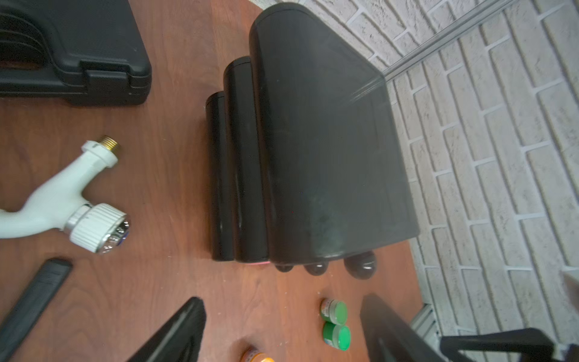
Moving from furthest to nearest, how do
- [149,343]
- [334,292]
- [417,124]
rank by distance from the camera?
[417,124], [334,292], [149,343]

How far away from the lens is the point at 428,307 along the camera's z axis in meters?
0.616

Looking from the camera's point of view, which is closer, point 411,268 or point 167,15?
point 167,15

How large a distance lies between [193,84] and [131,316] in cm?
27.4

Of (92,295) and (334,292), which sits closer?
(92,295)

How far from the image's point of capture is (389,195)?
0.581 feet

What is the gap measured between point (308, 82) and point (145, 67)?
0.539 feet

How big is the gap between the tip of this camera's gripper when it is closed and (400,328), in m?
0.047

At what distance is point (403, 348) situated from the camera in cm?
6.3

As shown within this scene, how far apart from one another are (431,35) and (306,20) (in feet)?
2.255

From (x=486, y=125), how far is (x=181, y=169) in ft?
2.424

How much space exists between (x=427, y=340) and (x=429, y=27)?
0.835 m

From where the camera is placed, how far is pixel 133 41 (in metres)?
0.192

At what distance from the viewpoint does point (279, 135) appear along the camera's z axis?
0.462ft

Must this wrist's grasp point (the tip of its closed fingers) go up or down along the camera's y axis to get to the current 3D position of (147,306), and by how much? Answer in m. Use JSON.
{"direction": "down", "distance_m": 0.064}

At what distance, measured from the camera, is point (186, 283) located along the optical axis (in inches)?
9.12

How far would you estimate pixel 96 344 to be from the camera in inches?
7.00

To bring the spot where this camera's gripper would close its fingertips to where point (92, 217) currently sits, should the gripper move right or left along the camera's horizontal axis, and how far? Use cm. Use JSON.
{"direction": "left", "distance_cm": 16.3}

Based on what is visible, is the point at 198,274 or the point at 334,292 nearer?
the point at 198,274

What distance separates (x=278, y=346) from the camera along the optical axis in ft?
0.941

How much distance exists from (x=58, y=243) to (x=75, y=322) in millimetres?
66

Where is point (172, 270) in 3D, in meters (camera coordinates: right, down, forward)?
(-0.126, 0.088, 0.226)

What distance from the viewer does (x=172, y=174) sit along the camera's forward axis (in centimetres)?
24.8

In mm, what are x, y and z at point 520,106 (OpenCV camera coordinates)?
(576, -184, 495)

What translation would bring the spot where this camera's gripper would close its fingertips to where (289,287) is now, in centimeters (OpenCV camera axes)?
(0.6, 10.1, 22.5)

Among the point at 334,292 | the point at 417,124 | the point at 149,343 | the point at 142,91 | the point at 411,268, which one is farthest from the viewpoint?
the point at 417,124

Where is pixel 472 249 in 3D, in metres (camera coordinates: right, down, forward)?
(0.512, 0.162, 0.553)
